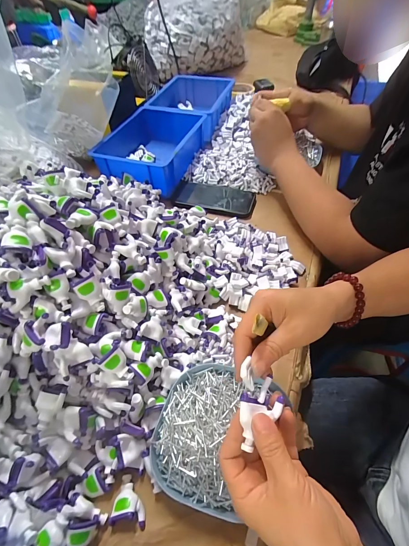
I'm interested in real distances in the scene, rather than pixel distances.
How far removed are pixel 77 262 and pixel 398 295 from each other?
1.174 ft

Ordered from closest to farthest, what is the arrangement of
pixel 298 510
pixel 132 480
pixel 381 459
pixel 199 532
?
pixel 298 510
pixel 199 532
pixel 132 480
pixel 381 459

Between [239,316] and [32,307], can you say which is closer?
[32,307]

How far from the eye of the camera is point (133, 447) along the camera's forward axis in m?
0.275

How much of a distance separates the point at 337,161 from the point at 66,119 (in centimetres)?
61.9

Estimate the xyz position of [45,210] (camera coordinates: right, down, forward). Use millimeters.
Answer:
(-185, -68, 336)

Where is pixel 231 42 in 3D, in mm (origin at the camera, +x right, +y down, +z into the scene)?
(113, -927, 1272)

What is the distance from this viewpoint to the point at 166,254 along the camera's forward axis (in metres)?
0.368

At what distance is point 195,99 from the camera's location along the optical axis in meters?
1.014

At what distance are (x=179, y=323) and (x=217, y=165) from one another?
0.425 meters

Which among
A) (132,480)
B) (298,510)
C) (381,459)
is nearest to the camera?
(298,510)

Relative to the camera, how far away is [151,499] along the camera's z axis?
0.261 meters

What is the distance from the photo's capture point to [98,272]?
32.9 centimetres

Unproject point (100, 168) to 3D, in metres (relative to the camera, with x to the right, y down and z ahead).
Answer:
(-0.221, -0.214, 0.628)

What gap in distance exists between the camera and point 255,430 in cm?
19.2

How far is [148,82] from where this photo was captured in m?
0.914

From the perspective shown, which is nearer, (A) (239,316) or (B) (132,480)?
(B) (132,480)

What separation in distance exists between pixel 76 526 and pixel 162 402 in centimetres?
13.3

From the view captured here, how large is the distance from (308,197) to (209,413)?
1.377 ft

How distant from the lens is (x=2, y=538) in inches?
8.40

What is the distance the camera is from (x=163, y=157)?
762 mm

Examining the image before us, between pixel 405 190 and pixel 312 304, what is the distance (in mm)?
260

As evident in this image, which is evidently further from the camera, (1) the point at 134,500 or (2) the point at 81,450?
(2) the point at 81,450
